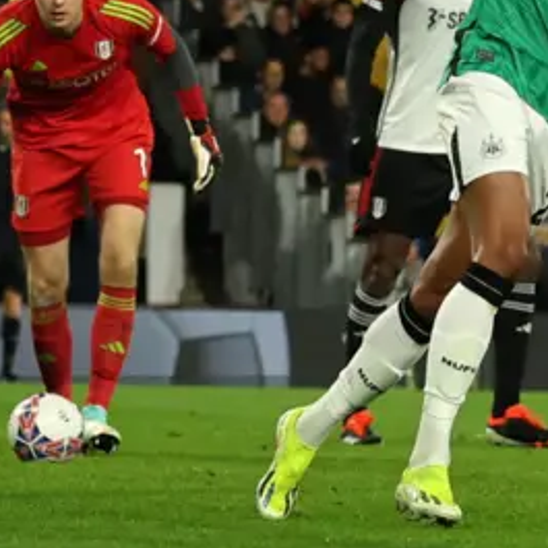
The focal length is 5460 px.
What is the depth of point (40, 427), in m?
20.687
